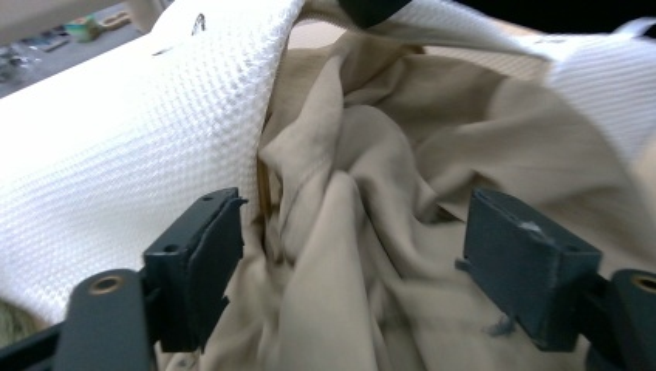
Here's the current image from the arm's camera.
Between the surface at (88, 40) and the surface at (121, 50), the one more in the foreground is the surface at (121, 50).
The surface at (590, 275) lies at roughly 0.07 meters from the camera.
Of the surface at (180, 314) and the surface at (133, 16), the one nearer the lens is the surface at (180, 314).
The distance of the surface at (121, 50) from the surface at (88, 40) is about 1.91 meters.
